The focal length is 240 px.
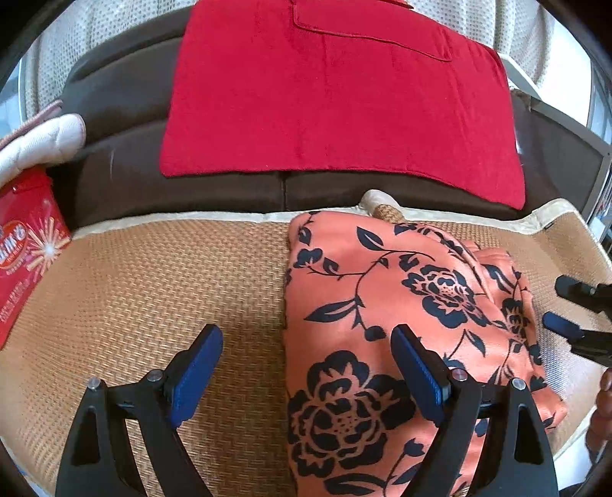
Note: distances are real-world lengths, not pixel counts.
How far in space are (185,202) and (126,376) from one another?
326 millimetres

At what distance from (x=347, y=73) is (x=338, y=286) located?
0.449 m

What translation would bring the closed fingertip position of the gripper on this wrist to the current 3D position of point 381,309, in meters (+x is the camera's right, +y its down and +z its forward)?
(0.052, -0.002, 0.024)

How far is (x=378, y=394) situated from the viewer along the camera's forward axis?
11.8cm

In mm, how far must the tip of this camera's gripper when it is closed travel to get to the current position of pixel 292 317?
51

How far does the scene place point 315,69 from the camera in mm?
358

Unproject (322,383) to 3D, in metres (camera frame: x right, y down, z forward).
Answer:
(0.010, 0.074, 0.130)

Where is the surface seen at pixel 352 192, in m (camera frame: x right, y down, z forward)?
(0.090, -0.135, 0.432)

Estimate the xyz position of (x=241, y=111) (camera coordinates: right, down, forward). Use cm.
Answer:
(-12.0, -28.2, 36.3)

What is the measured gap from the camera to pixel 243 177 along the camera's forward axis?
1.303 feet

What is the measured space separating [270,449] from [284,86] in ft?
1.751

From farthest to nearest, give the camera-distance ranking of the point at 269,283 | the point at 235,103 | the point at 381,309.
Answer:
the point at 235,103 → the point at 269,283 → the point at 381,309

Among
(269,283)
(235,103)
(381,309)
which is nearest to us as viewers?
(381,309)

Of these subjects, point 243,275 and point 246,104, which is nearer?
point 243,275

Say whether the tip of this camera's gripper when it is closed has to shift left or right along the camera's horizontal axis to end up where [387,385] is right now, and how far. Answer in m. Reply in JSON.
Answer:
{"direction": "right", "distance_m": 0.048}

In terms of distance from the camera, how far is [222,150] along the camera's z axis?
375 millimetres

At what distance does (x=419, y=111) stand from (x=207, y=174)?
0.459 metres

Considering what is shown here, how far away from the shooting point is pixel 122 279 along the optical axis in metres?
0.239

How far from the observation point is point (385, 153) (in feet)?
1.351

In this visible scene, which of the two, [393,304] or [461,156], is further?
[461,156]

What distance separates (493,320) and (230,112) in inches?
19.48

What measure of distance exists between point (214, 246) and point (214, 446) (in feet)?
0.793

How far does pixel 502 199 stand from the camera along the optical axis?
0.460 meters

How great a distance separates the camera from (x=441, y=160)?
0.422 metres

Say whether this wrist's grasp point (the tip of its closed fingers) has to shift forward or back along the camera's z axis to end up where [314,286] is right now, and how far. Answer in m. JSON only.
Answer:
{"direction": "forward", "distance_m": 0.056}

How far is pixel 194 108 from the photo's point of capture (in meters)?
0.345
